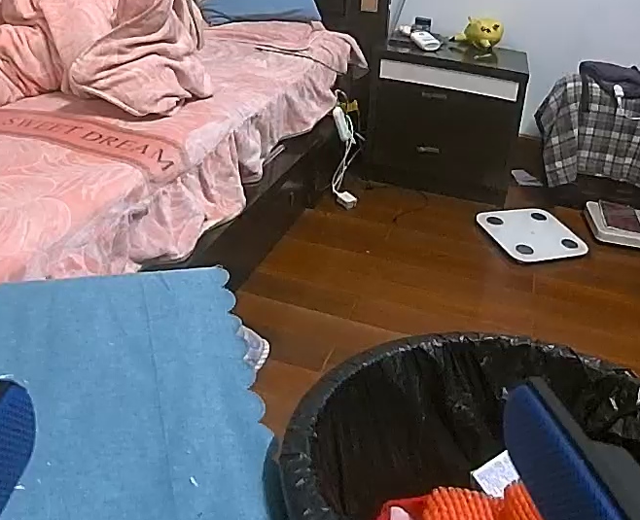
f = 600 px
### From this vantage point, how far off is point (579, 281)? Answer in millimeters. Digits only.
1595

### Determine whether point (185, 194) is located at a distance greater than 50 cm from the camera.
yes

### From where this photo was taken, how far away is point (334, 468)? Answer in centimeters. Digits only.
45.1

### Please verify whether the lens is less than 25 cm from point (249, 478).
no

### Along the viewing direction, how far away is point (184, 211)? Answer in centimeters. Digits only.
110.5

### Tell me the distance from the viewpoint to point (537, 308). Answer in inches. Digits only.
58.2

